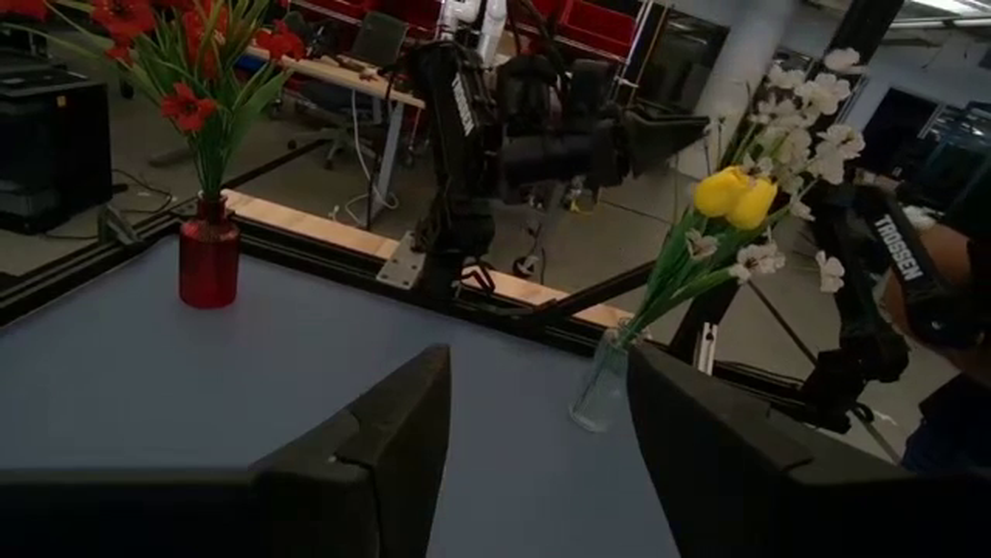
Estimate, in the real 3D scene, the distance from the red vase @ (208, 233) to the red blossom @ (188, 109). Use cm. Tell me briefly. As the crow flies, the red vase @ (208, 233) to the red blossom @ (188, 109) is 19.7 cm.
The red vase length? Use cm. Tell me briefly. Judging from the image, the red vase is about 12.2 cm long.
